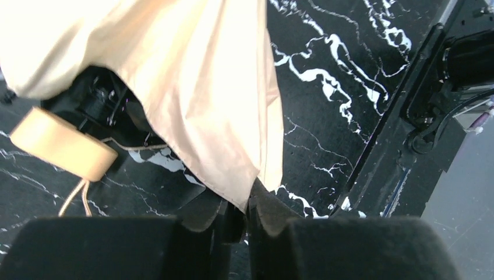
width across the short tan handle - 25 millimeters.
